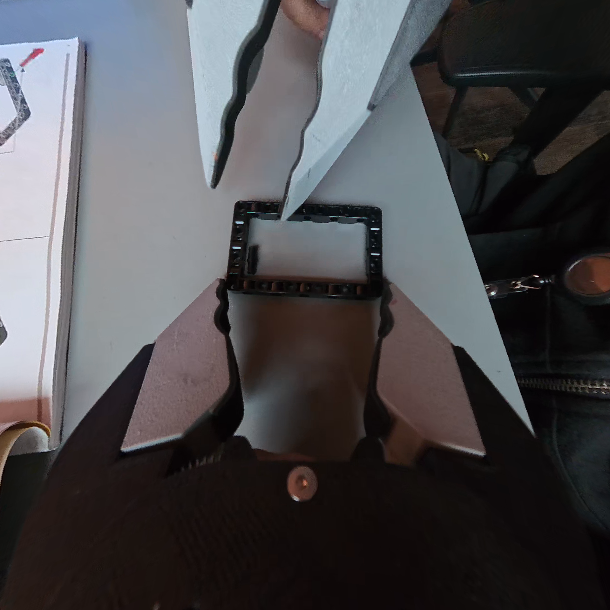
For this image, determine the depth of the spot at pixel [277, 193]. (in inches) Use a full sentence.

The spot at pixel [277, 193] is at a depth of 6 in.

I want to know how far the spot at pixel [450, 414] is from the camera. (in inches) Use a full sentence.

The camera sees the spot at pixel [450, 414] at a depth of 3 in.

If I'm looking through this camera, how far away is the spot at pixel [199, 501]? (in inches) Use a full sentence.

Relative to the camera, the spot at pixel [199, 501] sits at a depth of 2 in.

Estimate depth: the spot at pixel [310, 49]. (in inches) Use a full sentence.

The camera is separated from the spot at pixel [310, 49] by 7 in.

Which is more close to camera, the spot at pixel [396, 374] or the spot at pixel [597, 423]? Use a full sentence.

Comparing the spot at pixel [396, 374] with the spot at pixel [597, 423], the nearer to the camera is the spot at pixel [396, 374].

